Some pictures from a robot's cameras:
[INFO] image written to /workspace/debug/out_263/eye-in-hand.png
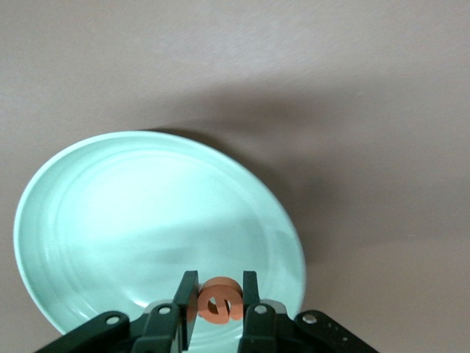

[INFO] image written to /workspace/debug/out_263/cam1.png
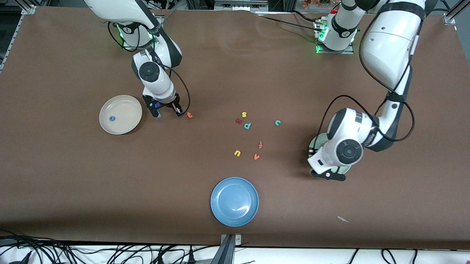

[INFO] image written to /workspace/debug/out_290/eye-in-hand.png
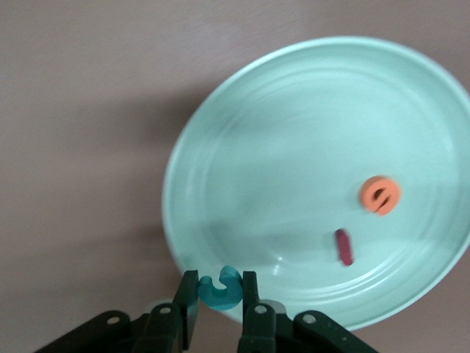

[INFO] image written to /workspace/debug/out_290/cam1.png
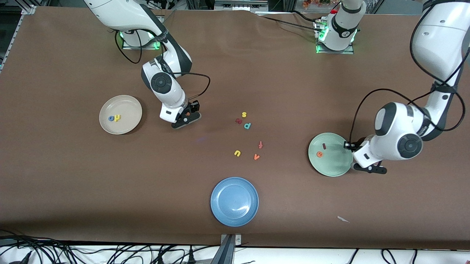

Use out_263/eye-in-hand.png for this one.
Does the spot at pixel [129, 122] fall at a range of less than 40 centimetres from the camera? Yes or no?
yes

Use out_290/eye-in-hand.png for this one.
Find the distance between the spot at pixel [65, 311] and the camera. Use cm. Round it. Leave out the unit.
22

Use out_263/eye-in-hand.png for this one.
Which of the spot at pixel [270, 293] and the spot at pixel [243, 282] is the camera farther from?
spot at pixel [270, 293]

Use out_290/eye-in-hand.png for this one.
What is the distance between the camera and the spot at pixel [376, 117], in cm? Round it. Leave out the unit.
17

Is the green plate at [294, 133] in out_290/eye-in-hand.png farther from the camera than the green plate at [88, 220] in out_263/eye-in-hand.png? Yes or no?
no

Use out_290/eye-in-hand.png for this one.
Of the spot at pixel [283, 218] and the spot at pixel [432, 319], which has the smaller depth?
spot at pixel [283, 218]

